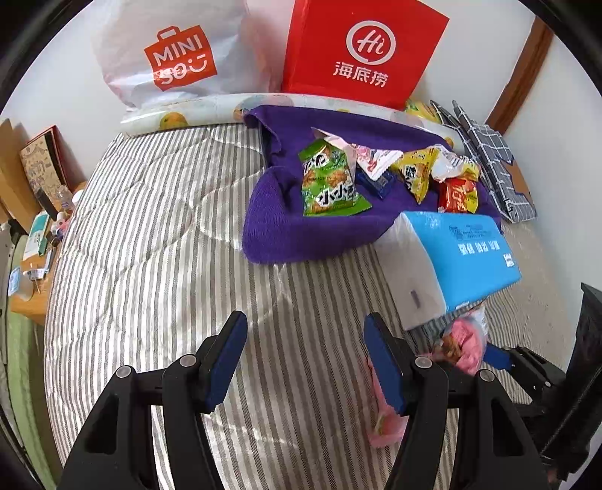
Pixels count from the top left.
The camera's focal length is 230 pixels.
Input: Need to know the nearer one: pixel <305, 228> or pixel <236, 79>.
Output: That's pixel <305, 228>.
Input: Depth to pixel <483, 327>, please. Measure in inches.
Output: The camera is 5.4 inches from pixel <483, 327>.
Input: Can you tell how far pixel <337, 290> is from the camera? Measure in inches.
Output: Roughly 7.4 inches from the viewpoint.
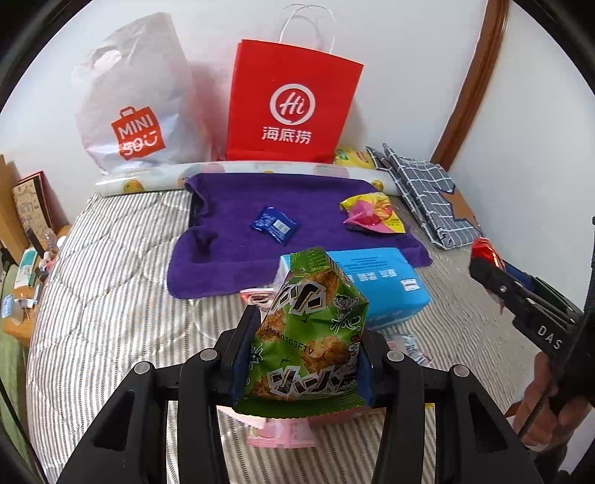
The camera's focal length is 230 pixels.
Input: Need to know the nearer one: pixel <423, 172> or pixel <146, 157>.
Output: That's pixel <146, 157>.
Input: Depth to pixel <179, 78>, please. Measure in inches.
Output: The camera is 9.5 inches from pixel <179, 78>.
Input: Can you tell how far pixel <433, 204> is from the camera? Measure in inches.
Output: Roughly 18.5 inches from the viewpoint.
